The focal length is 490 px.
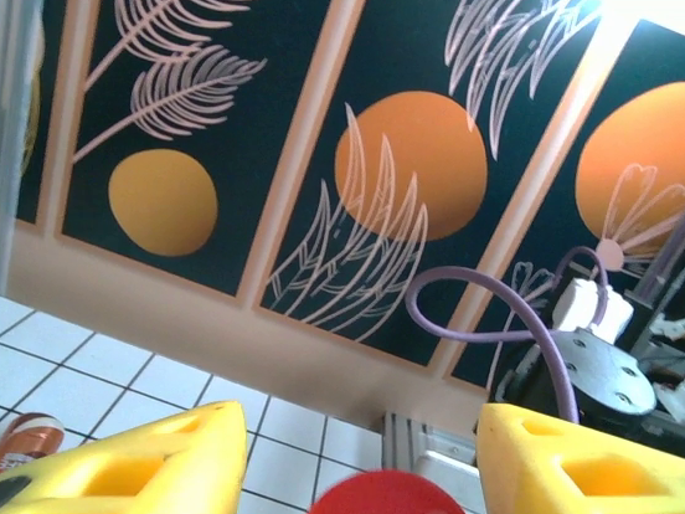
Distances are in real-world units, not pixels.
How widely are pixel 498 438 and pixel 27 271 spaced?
0.95m

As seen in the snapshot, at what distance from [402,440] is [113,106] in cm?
70.2

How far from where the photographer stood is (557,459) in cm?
6.8

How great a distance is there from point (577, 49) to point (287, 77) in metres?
0.40

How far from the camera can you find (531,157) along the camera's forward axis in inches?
28.01

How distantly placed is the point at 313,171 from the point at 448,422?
50.6 cm

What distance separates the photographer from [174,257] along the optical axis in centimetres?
81.9

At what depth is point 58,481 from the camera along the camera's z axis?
65mm

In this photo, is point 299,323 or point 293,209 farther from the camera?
point 299,323

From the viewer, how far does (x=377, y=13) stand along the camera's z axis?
65.7 cm

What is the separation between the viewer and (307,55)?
0.69m

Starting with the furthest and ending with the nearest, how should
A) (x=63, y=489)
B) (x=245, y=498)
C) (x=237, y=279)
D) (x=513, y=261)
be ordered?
1. (x=237, y=279)
2. (x=513, y=261)
3. (x=245, y=498)
4. (x=63, y=489)

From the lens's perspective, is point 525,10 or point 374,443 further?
point 374,443

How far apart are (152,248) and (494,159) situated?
564 mm

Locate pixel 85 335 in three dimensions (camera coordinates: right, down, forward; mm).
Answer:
(-408, 125, 785)

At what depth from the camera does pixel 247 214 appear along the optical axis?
781mm

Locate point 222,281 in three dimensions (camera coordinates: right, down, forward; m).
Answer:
(-0.200, 0.040, 0.827)

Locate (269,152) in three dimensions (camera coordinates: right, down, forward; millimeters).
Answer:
(-109, -158, 741)

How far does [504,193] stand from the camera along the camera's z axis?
2.407 ft

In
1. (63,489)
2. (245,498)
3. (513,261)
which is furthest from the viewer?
(513,261)

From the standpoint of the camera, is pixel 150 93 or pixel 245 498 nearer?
pixel 245 498

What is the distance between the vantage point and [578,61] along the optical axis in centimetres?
66.0

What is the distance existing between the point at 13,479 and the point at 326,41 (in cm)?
69.4
